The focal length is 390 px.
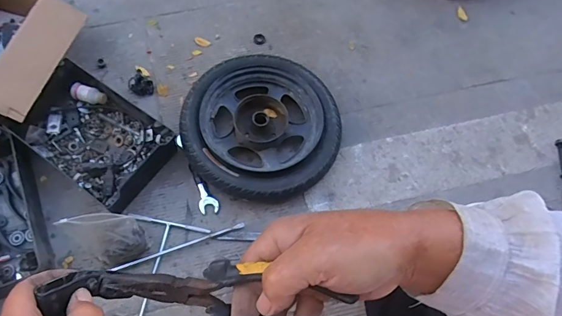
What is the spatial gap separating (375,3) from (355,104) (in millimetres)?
344

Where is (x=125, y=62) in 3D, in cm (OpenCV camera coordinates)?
(-40.0, -24.1, 98.6)

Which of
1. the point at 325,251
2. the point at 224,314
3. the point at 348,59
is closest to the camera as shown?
the point at 325,251

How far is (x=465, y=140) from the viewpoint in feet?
3.149

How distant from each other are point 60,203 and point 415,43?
3.142ft

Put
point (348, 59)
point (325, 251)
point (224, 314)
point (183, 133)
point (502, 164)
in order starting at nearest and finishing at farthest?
point (325, 251) < point (224, 314) < point (183, 133) < point (502, 164) < point (348, 59)

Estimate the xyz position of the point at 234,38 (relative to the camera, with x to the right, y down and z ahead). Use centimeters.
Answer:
(-12.7, -30.9, 104.3)

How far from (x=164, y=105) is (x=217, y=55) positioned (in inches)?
7.75

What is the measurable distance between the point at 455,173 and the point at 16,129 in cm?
98.2

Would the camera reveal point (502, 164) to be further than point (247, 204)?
Yes

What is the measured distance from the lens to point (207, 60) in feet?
3.314

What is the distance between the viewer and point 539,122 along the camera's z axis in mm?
1005

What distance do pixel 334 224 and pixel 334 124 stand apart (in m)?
0.666

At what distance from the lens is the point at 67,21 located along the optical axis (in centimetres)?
88.5

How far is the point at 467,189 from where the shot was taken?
3.003ft

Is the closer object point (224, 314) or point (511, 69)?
point (224, 314)

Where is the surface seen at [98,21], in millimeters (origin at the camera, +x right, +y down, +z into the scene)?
(-500, -370, 1049)

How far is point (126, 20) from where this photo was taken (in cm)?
104.9

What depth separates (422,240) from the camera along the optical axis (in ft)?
0.787

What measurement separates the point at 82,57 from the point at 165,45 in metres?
0.220

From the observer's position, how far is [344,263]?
0.218m

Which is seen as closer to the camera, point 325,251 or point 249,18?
point 325,251

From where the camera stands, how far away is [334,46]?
1055 millimetres
